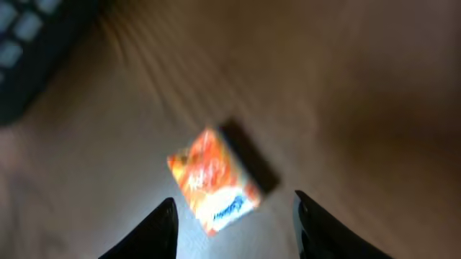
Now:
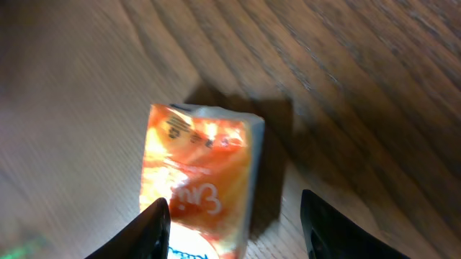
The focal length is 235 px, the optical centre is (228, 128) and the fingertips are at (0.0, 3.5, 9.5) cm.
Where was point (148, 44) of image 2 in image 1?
[166, 104]
